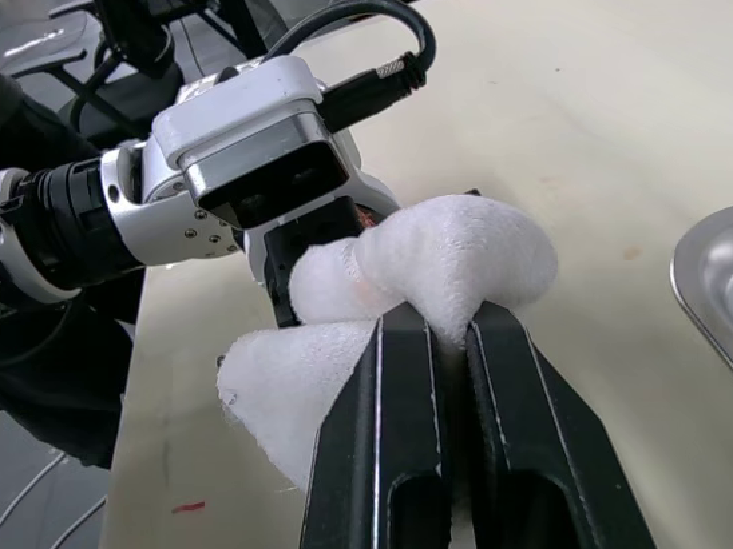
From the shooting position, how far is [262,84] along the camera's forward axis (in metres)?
0.149

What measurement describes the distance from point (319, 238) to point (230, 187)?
45 millimetres

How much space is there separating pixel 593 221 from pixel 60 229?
268 mm

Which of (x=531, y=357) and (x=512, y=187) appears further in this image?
(x=512, y=187)

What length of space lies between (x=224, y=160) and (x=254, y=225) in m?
0.027

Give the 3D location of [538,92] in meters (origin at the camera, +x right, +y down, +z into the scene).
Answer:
(0.130, -0.138, 0.395)

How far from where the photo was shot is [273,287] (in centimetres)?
19.0

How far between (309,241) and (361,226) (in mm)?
19

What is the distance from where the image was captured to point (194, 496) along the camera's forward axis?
0.821 feet

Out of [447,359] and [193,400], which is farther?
[193,400]

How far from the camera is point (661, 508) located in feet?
0.605

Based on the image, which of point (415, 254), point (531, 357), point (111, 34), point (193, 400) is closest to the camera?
point (531, 357)

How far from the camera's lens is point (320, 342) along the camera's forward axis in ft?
0.365

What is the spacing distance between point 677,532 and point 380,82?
0.606 feet

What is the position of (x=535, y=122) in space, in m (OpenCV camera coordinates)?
(0.120, -0.108, 0.370)

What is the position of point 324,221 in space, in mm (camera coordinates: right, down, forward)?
(-15, -19, 186)

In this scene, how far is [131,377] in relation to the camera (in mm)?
320

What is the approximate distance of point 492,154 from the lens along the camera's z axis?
0.357 metres

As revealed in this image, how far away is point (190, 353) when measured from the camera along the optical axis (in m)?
0.318

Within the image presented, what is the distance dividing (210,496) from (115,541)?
0.158 feet

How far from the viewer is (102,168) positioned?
244 mm

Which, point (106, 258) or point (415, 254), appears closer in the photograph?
point (415, 254)

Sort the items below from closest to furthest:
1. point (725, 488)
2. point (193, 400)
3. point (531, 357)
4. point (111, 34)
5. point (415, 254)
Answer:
1. point (531, 357)
2. point (415, 254)
3. point (725, 488)
4. point (193, 400)
5. point (111, 34)
